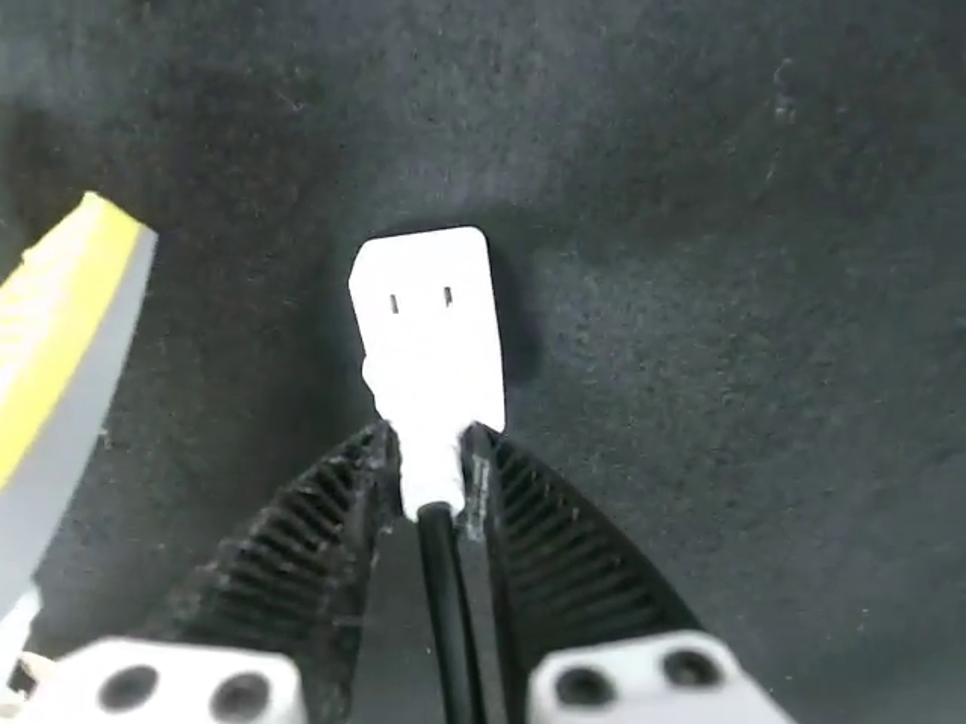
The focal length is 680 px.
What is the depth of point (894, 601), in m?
0.224
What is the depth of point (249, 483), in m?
0.202
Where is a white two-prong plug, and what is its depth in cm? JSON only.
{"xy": [420, 287], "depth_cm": 13.9}
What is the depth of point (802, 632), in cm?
23.4
